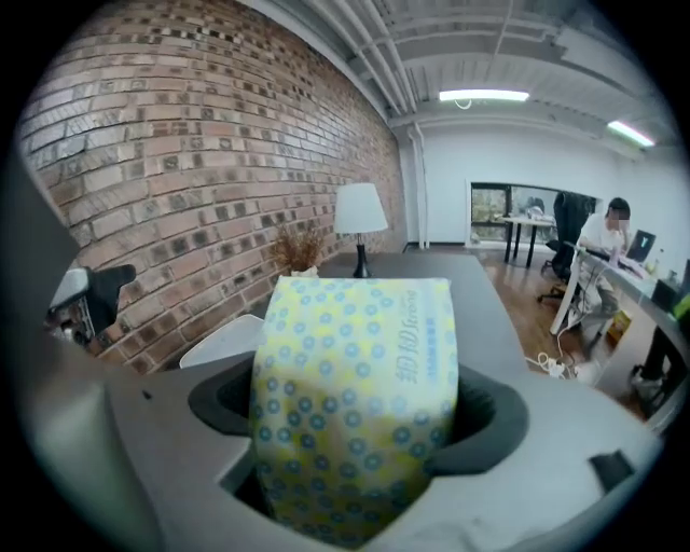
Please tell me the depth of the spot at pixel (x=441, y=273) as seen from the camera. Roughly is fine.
61 cm.
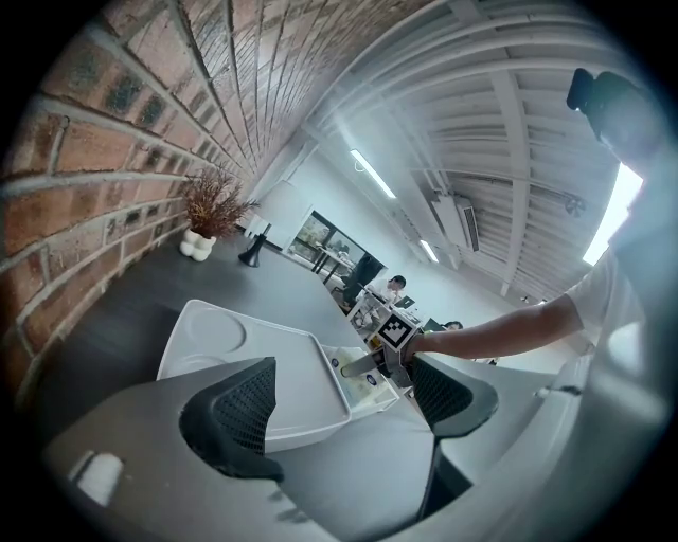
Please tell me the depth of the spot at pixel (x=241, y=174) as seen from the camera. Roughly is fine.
91 cm.
